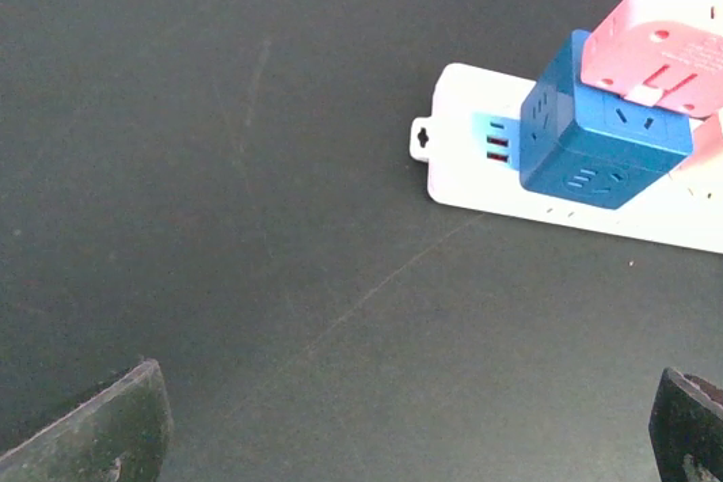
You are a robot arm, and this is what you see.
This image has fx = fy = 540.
What's the remaining forward stroke to the plug at 682,48 (centimetres)?
approx. 13.6 cm
What's the remaining forward stroke to the blue outlet at 594,147 (centimetres)?
approx. 15.6 cm
What left-right shift would put the TCP in line with the plug at 682,48 (centimetres)?
right: 10.0 cm
Give the up/down error between the gripper's forward axis and the plug at 682,48, measured in the wrist camera view. Report lengths in centimetres.
up: 4.3 cm
